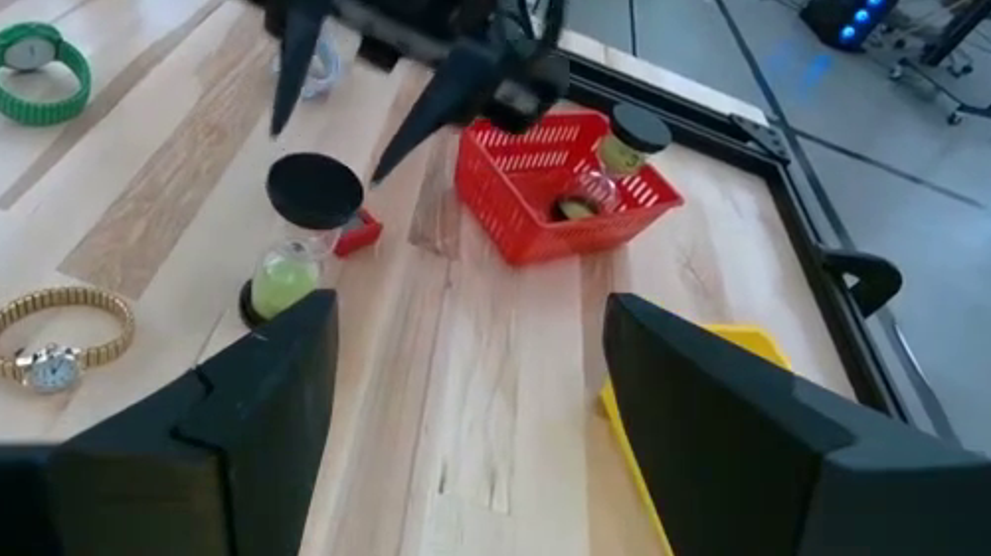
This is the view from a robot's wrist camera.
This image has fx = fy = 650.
The approach-axis offset between the TCP and the black round disc at pixel (313, 183) is 19.3 cm.
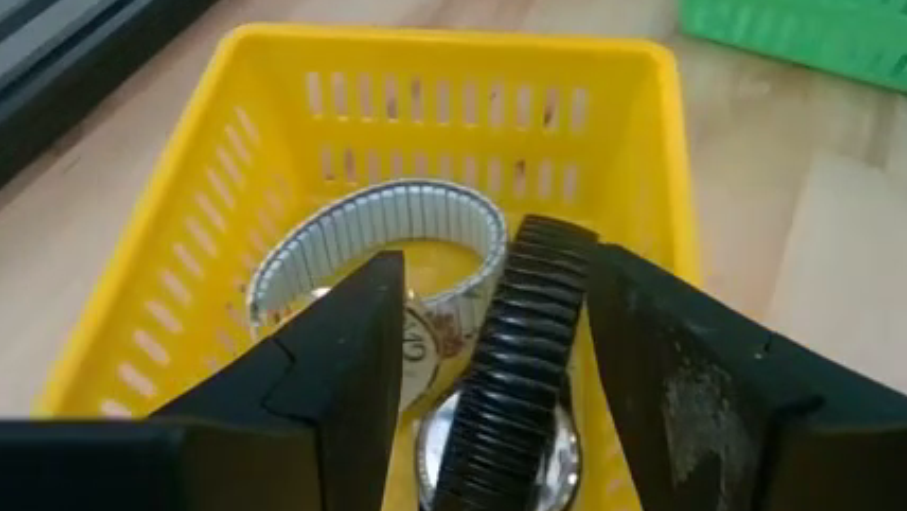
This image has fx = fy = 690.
The approach-axis offset between the TCP and the silver-banded watch at pixel (401, 210) is 7.5 cm.
